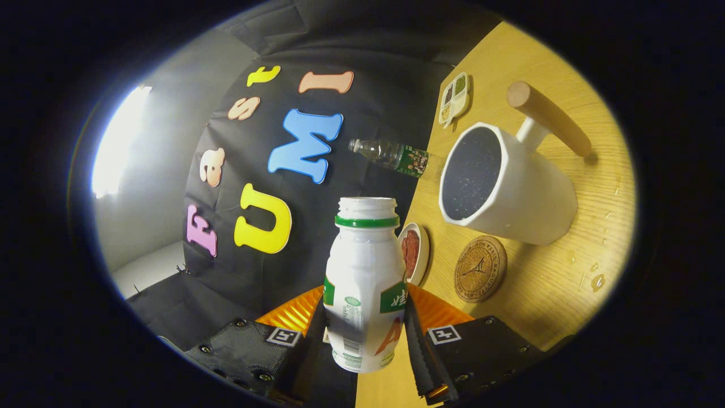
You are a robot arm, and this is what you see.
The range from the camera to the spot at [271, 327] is 6 centimeters.
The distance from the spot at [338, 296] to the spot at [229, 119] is 123 centimeters.
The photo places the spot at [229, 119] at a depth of 73 centimeters.
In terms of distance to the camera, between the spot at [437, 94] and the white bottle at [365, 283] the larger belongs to the spot at [437, 94].
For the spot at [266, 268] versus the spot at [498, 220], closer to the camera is the spot at [498, 220].
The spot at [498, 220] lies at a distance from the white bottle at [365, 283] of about 7 centimeters.
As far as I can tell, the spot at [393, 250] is 9 centimeters from the camera.
